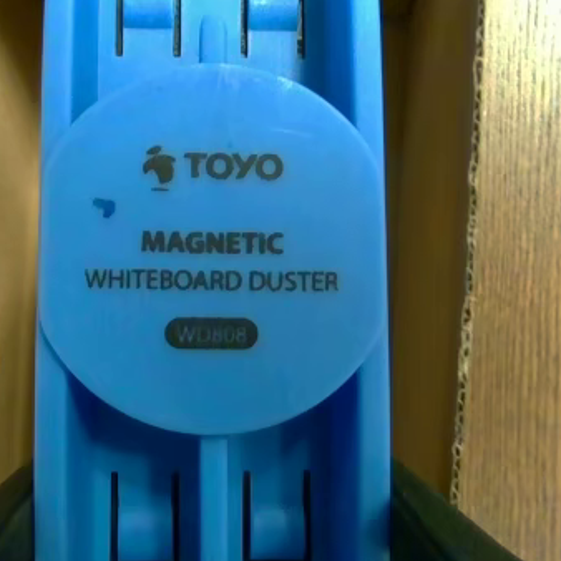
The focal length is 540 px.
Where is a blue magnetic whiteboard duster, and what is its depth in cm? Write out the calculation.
Location: (214, 400)
Edge pixels: (40, 287), (385, 287)
Apparent span = 385 − 40 = 345 px
True span ≈ 4.7 cm
Distance from the camera = focal length × true span ÷ apparent span = 540 × 4.7 ÷ 345 = 7.4 cm
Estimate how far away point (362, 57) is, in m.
0.082
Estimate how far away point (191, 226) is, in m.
0.074
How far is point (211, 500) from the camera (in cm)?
7.6
